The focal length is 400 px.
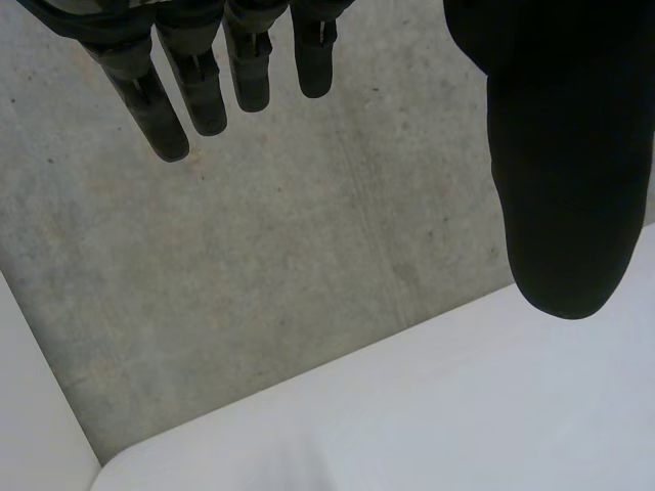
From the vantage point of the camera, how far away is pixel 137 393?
0.66m

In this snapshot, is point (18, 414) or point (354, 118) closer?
point (18, 414)

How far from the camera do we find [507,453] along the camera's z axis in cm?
40.7

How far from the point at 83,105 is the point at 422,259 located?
607 millimetres

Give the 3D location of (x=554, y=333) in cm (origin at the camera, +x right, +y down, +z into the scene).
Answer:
(32.6, 12.3, 57.7)

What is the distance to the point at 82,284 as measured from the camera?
2.053 feet

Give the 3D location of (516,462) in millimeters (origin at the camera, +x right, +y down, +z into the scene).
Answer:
(185, 211, 393)

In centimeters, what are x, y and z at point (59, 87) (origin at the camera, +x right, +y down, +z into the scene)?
(-39.5, -23.8, 58.5)

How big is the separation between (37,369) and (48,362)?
0.04 m

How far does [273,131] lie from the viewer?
660 mm

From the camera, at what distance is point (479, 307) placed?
739 mm

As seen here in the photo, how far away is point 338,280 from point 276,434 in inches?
10.60

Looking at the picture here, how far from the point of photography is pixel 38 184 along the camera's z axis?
0.59 m

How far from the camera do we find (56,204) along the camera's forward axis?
0.60 metres

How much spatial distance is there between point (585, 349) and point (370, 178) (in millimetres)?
409

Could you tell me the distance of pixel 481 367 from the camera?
1.839ft

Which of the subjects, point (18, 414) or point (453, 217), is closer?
point (18, 414)

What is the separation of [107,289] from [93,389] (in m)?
0.17

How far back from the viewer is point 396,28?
2.238ft

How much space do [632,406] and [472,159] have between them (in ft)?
1.54
